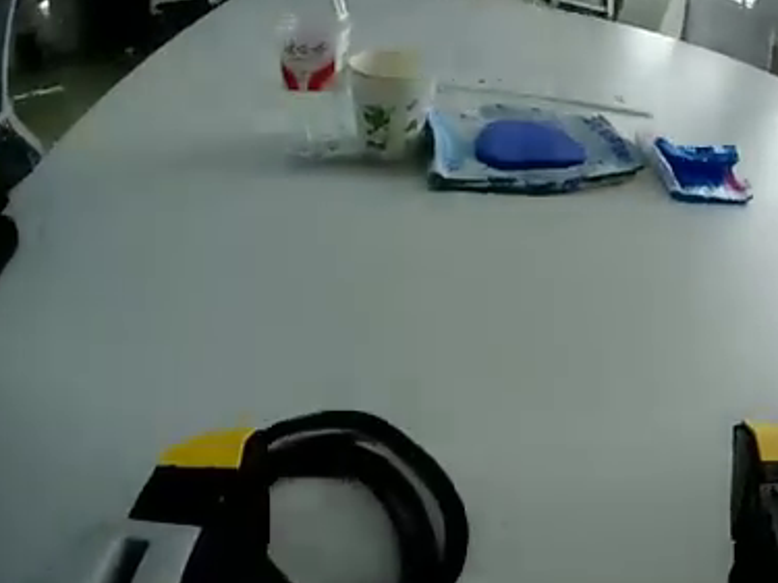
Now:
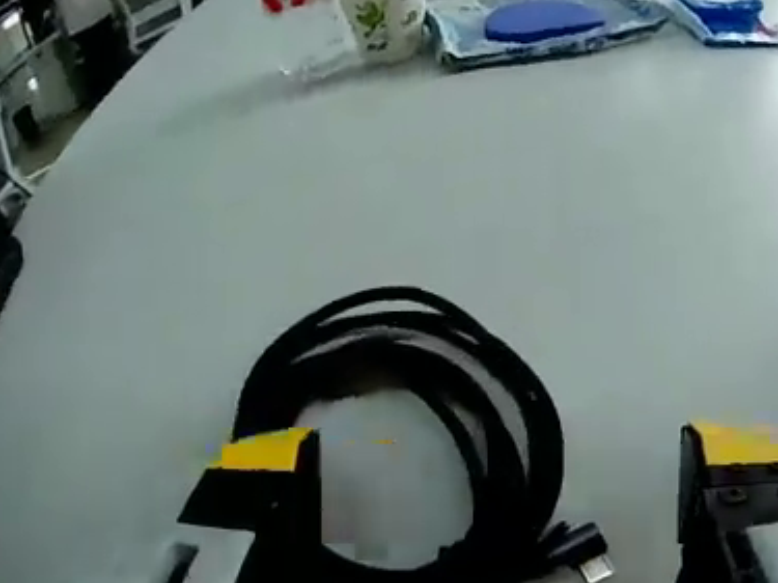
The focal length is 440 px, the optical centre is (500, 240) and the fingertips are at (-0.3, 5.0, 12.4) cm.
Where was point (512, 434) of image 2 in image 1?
[433, 526]
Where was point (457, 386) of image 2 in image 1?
[396, 484]
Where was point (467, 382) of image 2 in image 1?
[405, 484]
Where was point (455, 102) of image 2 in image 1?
[434, 222]
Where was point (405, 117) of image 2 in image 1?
[389, 229]
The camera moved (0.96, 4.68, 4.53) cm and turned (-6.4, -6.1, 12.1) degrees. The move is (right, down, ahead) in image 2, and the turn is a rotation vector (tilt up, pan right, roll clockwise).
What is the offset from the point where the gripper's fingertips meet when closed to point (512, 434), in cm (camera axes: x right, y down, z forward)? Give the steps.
Same point in image 1: (433, 526)
Lens distortion: too large to triangulate
Depth by eye ≈ 12.9 cm
Right of the camera ≈ 0.4 cm
Down from the camera ≈ 6.1 cm
Offset = (right, down, depth) − fingertips = (0.4, 6.1, 12.9) − (-0.3, 5.0, 12.4) = (0.7, 1.1, 0.5) cm
Is that point where the fingertips would close? maybe
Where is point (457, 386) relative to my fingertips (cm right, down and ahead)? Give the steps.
Same point in image 1: (396, 484)
Lens distortion: too large to triangulate
Depth by eye ≈ 13.7 cm
Right of the camera ≈ -1.4 cm
Down from the camera ≈ 4.8 cm
Offset = (right, down, depth) − fingertips = (-1.4, 4.8, 13.7) − (-0.3, 5.0, 12.4) = (-1.1, -0.2, 1.3) cm
Is that point where the fingertips would close? maybe
